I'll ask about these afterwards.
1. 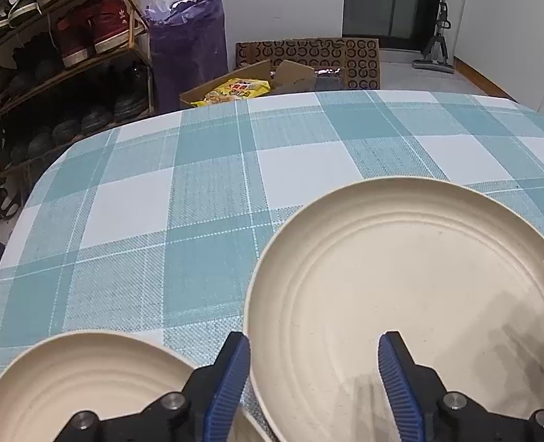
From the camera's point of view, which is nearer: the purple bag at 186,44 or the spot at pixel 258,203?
the spot at pixel 258,203
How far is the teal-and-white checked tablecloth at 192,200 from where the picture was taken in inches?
about 9.0 inches
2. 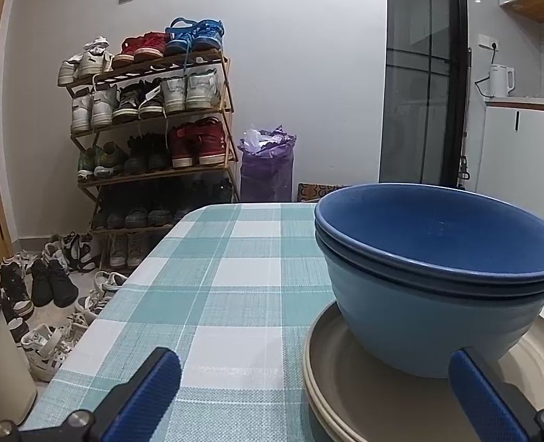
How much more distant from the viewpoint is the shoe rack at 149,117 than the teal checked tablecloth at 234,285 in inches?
about 27.2 inches
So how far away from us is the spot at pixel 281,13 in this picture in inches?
about 44.2 inches
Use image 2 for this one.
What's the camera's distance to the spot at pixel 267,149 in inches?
about 39.2 inches
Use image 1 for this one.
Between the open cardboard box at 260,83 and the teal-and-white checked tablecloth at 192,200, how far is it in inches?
about 22.3 inches
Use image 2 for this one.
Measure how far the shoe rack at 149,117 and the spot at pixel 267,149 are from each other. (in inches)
about 17.1 inches
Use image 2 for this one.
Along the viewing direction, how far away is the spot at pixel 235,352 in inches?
about 9.0 inches
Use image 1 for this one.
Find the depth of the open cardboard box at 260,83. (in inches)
about 27.7 inches
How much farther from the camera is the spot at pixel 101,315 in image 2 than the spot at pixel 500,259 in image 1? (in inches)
4.3 inches
